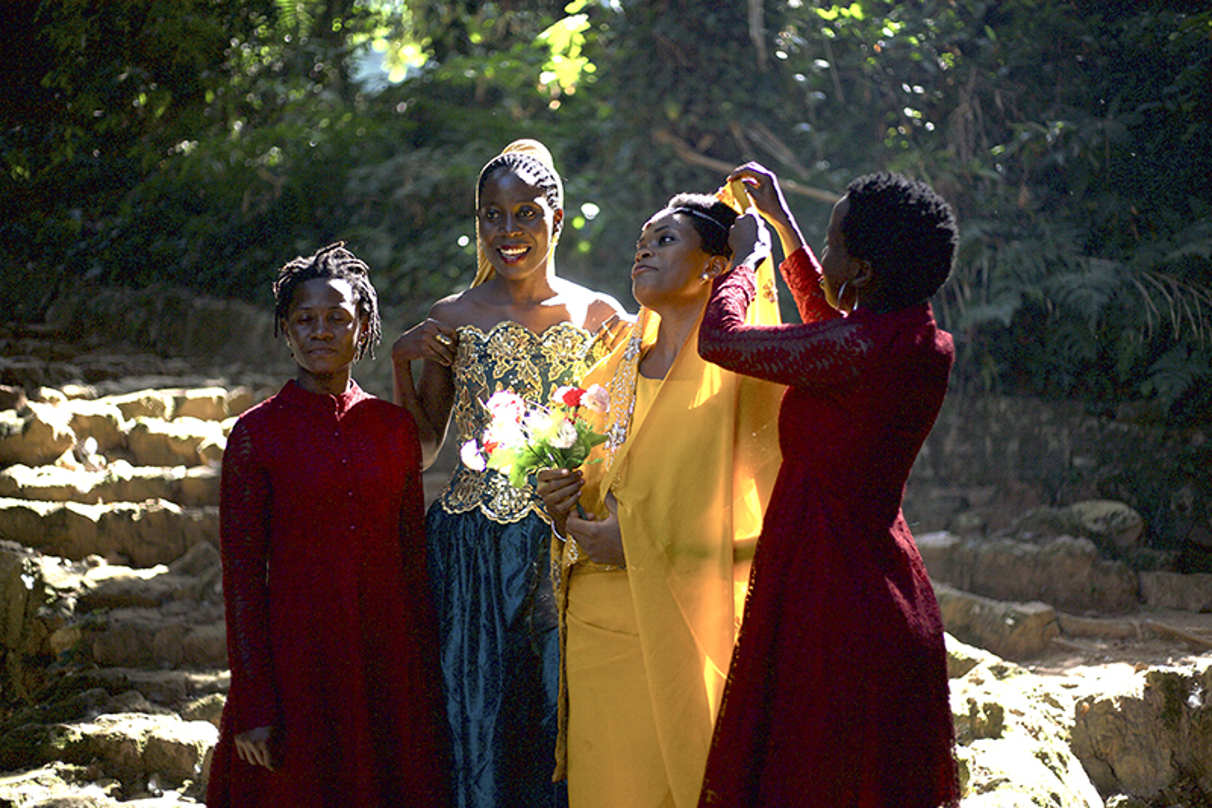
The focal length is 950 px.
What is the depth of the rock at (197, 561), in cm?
552.0
